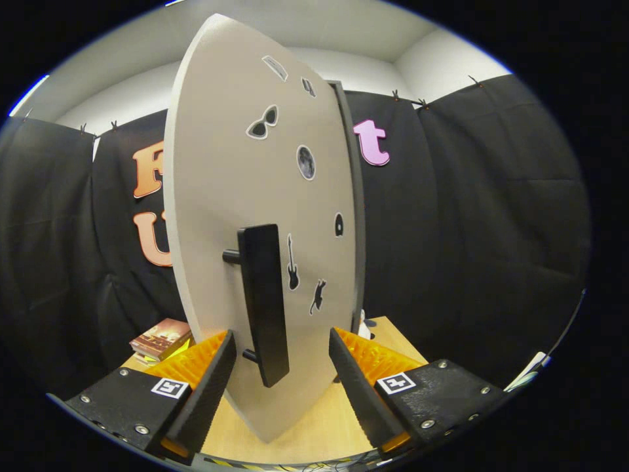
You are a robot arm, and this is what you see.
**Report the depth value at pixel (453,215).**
About 94.2 centimeters.

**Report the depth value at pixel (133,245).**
About 71.7 centimeters.

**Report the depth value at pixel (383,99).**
About 92.2 centimeters.

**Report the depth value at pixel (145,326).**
About 71.9 centimeters.

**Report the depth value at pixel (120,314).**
About 65.5 centimeters.

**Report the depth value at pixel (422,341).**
About 108.6 centimeters.

